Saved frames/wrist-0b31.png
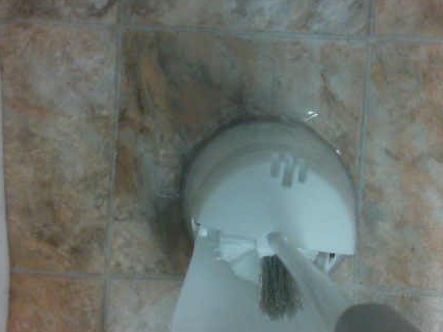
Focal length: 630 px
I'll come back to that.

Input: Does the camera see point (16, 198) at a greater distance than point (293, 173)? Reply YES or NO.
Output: YES.
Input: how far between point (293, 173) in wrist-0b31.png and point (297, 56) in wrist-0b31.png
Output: About 17.9 centimetres.
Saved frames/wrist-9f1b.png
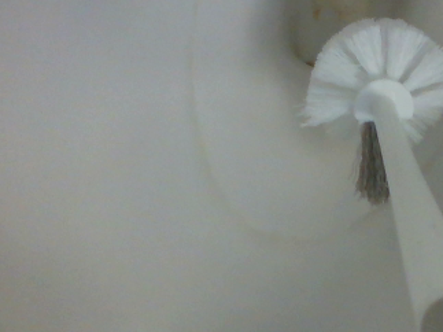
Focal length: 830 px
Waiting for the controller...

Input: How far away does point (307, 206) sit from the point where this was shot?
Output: About 47.3 centimetres.
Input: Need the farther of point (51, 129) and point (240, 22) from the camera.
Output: Point (240, 22).
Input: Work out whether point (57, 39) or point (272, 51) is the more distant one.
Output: Point (272, 51).
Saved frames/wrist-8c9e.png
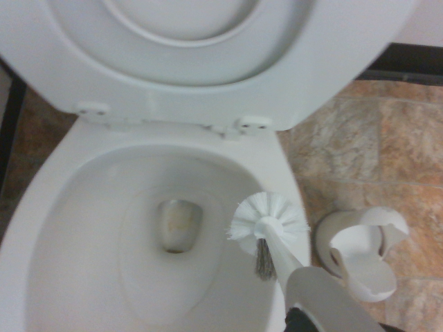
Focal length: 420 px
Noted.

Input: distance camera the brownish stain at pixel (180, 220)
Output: About 78.5 centimetres.
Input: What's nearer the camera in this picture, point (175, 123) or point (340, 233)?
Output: Point (175, 123).
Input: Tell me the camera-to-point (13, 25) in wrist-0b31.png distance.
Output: About 49.3 centimetres.
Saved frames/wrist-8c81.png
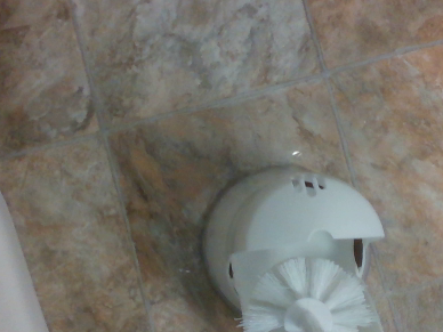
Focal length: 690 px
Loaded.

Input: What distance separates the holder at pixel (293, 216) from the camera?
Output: About 40.4 centimetres.
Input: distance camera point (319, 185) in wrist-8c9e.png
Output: About 89.9 centimetres.
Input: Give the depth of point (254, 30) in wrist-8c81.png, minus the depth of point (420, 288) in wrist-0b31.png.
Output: 10.6 centimetres.
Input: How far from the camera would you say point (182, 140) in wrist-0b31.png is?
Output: About 49.0 centimetres.
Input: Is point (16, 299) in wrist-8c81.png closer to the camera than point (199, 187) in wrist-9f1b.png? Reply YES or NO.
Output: NO.
